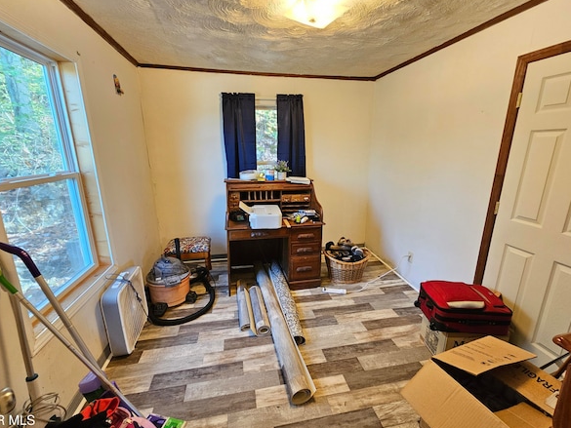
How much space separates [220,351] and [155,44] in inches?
104

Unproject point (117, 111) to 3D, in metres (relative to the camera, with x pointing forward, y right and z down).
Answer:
(2.14, -1.46, -0.89)

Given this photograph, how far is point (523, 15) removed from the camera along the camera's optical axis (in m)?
1.51

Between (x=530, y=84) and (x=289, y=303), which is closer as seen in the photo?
(x=530, y=84)

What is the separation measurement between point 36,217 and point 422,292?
255 cm

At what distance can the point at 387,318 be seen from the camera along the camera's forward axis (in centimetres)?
224

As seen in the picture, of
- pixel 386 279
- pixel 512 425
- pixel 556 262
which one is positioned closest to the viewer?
pixel 512 425

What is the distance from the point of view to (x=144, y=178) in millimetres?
2740

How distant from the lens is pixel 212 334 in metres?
2.06

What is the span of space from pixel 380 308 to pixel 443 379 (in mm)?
1185

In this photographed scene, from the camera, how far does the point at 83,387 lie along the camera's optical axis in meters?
1.26

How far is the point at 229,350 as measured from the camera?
6.23ft

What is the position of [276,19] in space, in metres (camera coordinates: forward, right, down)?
(1.70, -0.06, -1.38)

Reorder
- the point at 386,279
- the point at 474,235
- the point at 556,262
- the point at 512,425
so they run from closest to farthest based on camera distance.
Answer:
the point at 512,425 < the point at 556,262 < the point at 474,235 < the point at 386,279

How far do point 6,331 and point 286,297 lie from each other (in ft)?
5.70

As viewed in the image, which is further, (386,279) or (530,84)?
(386,279)

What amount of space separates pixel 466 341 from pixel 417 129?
1.95m

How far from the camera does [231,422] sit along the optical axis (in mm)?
1405

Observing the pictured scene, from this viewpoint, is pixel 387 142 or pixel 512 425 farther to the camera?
pixel 387 142

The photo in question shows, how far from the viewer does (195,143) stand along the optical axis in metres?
3.01

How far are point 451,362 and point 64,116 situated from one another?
107 inches

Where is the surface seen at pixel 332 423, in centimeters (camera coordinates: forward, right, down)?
(139, 26, 117)

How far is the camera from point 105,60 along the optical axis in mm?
1985
